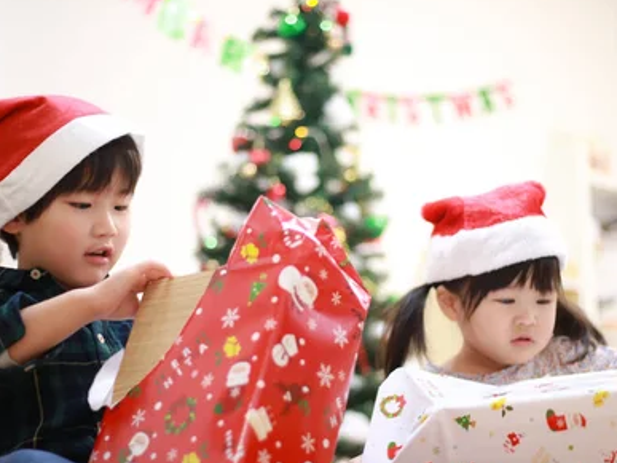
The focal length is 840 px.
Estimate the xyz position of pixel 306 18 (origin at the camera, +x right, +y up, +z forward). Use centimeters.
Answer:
(0, 55, 219)

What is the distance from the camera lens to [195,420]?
0.81 meters

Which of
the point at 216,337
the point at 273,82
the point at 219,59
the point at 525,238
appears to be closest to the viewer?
the point at 216,337

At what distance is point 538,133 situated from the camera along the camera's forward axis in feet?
11.2

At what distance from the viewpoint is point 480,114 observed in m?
3.27

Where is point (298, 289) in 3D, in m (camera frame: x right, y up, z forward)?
(-0.01, -0.06, 0.84)

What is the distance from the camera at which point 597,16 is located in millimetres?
3737

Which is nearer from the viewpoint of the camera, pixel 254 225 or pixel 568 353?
pixel 254 225

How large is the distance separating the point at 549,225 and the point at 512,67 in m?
2.10

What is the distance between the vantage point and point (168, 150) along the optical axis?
2.51m

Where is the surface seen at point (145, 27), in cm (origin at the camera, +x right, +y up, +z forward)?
(-48, 60, 252)

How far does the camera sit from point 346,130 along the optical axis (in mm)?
2174

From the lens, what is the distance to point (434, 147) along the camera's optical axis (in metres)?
3.14

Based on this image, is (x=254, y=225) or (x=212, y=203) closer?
(x=254, y=225)

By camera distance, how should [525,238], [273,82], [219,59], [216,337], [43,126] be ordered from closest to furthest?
[216,337] → [43,126] → [525,238] → [273,82] → [219,59]

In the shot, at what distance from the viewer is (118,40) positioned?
8.05 ft

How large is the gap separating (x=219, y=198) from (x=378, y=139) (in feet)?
3.49

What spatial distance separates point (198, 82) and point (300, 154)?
0.65m

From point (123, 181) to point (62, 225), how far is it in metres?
0.11

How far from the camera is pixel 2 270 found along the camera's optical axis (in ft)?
3.60

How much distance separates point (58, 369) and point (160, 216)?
1.45 meters

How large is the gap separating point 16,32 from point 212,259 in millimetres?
817
